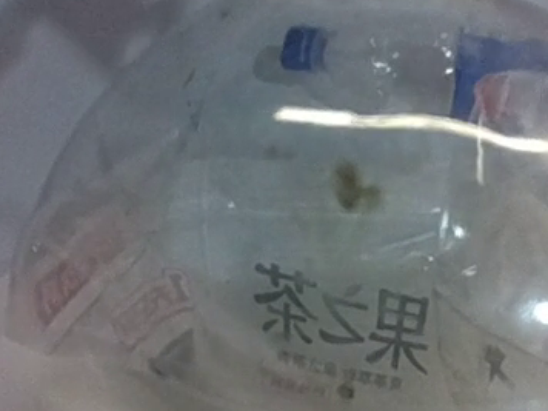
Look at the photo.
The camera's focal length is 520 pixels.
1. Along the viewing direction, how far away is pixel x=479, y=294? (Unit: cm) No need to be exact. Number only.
28
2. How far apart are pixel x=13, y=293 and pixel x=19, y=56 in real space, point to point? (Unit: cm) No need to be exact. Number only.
18
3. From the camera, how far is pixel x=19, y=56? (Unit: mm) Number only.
366
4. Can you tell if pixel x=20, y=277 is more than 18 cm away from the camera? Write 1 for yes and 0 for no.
1
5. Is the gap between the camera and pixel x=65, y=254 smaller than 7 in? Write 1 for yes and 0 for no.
0
